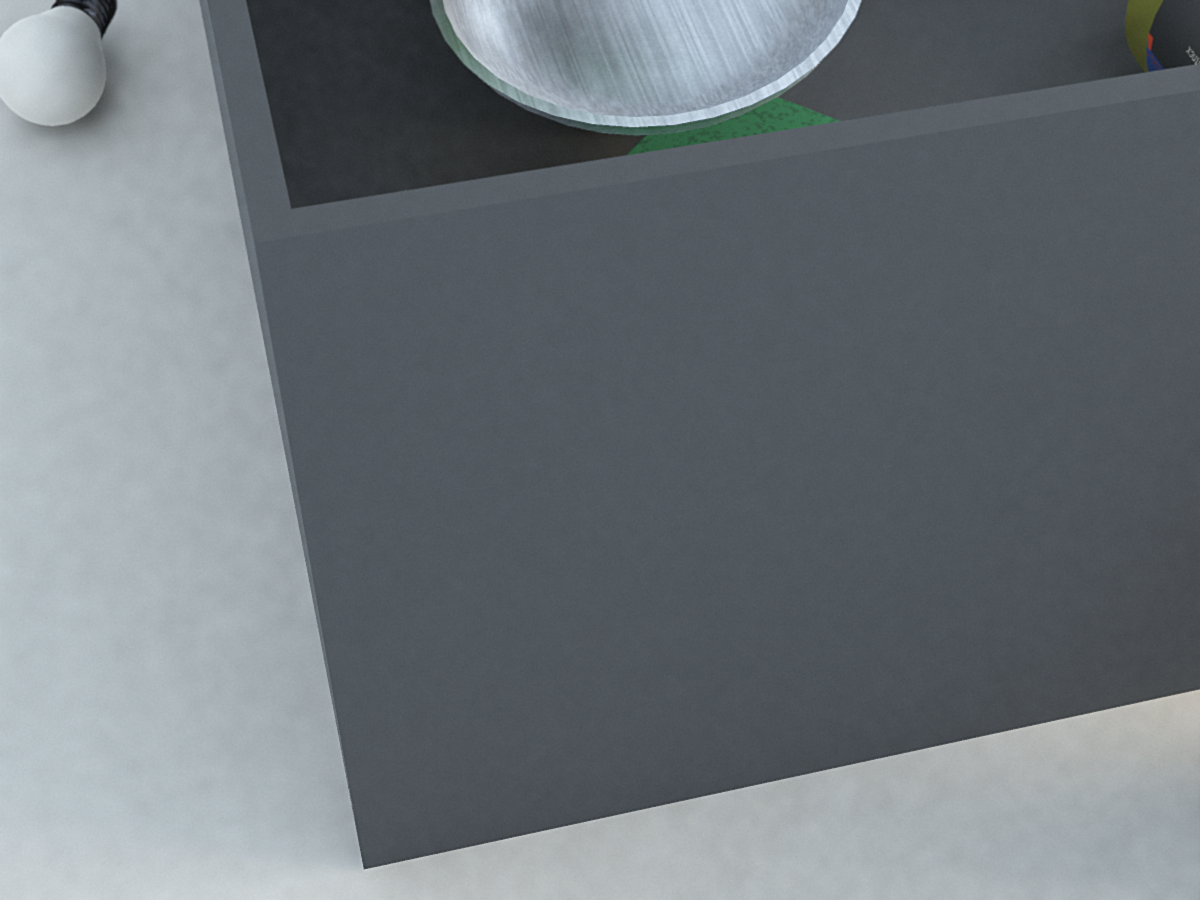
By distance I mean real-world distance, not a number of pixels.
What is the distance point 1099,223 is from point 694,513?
3.34 inches

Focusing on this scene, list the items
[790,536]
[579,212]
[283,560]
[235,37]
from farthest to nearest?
[283,560]
[790,536]
[235,37]
[579,212]

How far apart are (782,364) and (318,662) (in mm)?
160

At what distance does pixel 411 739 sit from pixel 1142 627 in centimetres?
15.4

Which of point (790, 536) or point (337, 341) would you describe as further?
point (790, 536)

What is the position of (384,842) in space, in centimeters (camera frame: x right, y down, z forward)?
(-4.4, 8.0, 39.8)

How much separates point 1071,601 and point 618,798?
101 mm

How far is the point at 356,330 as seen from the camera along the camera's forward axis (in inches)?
11.63

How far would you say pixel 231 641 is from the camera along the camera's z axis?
44.3cm

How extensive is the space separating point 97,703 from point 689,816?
0.133m

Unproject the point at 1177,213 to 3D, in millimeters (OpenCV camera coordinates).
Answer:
(94, -39, 321)

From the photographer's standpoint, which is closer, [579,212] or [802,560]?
[579,212]

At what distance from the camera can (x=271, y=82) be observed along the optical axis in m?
0.580

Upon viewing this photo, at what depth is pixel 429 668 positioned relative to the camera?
0.360m

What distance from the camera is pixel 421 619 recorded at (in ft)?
1.145

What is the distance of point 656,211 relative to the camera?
11.53 inches

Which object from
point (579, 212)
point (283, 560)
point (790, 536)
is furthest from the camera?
point (283, 560)

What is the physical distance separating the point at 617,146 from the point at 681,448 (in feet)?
0.794

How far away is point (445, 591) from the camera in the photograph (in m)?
0.345

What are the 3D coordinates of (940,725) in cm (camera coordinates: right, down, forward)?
(7.2, 5.9, 41.8)

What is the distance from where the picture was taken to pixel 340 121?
56.7 cm

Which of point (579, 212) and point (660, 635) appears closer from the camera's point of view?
point (579, 212)

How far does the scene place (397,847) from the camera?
1.313 ft
